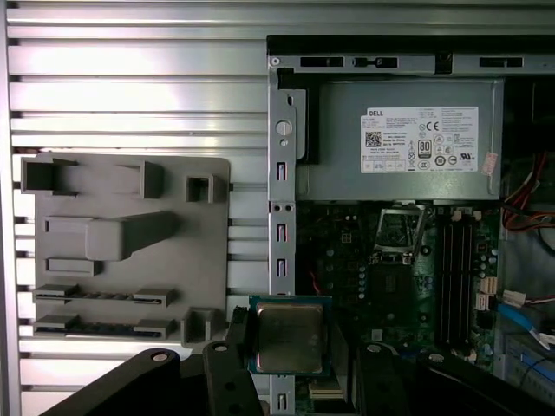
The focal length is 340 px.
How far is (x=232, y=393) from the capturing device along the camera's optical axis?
0.085 meters

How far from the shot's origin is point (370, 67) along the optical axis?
0.212m

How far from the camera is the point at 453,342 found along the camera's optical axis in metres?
0.371

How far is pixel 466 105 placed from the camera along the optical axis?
0.223 metres

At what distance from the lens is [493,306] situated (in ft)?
1.196

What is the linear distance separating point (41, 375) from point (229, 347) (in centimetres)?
41.9

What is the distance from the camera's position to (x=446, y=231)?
366 millimetres

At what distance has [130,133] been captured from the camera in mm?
384

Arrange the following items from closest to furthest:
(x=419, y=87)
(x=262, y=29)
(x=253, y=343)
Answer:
(x=253, y=343)
(x=419, y=87)
(x=262, y=29)

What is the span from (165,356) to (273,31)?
0.366 m

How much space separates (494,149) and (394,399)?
0.666ft

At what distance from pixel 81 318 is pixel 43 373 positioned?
8.8 cm

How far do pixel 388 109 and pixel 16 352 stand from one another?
478mm

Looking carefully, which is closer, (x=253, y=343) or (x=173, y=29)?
(x=253, y=343)

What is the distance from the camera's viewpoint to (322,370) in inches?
6.16

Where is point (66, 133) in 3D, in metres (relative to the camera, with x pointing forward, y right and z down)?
(0.386, -0.237, -0.092)

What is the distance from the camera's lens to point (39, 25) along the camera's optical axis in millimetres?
379

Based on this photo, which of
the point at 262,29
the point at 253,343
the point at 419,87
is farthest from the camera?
the point at 262,29

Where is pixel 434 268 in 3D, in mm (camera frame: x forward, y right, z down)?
(373, 173, 59)

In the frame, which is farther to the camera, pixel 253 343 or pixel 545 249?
pixel 545 249

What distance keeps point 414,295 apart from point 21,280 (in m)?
0.450

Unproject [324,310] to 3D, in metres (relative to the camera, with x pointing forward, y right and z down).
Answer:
(0.156, 0.022, 0.044)

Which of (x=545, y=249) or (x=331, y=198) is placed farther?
(x=545, y=249)
